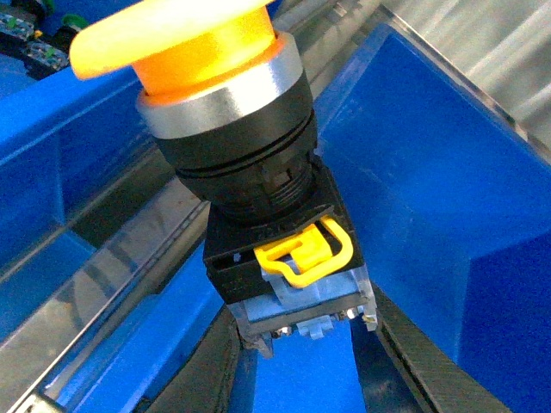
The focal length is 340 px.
distance between the spot at pixel x=170, y=303 and the yellow button at x=207, y=56	12 centimeters.
farther one between the spot at pixel x=145, y=232 and the spot at pixel x=309, y=270	The spot at pixel x=145, y=232.
estimated depth of the spot at pixel x=250, y=241	7 centimeters.
